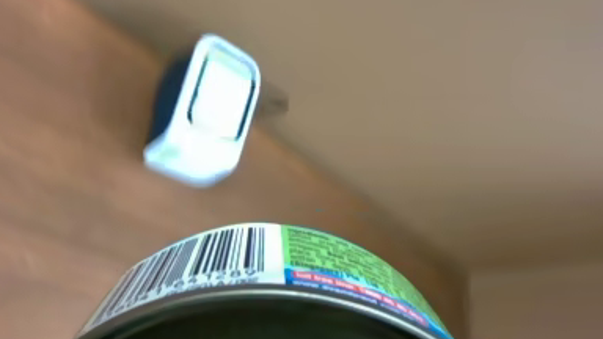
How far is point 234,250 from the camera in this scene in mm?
76

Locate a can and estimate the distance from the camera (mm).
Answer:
(281, 302), 64 mm

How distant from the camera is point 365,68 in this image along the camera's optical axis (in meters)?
0.575

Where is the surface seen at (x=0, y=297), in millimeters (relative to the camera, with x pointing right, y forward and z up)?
(-231, 370, -98)

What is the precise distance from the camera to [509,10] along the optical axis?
1.600 ft

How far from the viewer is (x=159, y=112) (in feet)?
1.675

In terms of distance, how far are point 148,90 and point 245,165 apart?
0.152 metres

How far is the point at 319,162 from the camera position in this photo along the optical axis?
0.745m

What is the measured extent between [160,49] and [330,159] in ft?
0.952

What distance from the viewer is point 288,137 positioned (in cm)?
69.8

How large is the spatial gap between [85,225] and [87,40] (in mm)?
186

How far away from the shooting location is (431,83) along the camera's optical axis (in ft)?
1.930

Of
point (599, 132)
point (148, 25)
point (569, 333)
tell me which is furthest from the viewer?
point (569, 333)

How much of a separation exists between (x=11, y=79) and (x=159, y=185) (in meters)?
0.167

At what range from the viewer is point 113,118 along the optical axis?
0.493 meters

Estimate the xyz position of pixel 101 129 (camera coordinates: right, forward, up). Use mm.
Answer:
(-193, 479, 38)

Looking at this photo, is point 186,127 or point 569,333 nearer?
point 186,127

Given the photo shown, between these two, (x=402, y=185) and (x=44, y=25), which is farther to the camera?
(x=402, y=185)
